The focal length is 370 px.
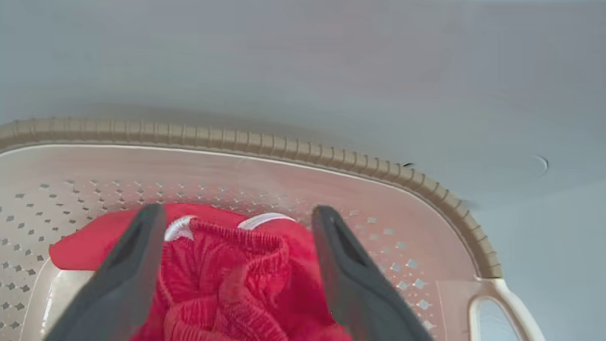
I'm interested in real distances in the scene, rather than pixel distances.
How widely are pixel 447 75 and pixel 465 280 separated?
97mm

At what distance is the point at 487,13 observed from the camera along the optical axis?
136mm

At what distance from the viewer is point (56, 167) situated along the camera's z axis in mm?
163

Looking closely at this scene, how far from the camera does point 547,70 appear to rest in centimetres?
17.5

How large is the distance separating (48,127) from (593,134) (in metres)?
0.304

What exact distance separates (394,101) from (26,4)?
0.564 feet

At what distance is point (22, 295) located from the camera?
200 millimetres

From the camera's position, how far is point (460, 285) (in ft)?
0.628

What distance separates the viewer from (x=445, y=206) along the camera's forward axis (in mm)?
189

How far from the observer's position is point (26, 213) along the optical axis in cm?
17.8

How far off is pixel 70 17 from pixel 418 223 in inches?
7.36

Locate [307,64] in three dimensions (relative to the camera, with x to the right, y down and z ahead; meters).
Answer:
(0.002, -0.046, 0.166)

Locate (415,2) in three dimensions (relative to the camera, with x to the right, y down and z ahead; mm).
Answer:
(38, -56, 130)

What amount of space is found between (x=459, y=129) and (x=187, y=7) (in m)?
0.179

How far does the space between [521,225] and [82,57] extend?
0.391m

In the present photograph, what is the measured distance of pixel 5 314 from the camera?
0.632 ft

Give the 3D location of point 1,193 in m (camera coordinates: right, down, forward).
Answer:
(-0.149, 0.012, 0.163)

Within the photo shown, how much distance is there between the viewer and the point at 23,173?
0.161 m
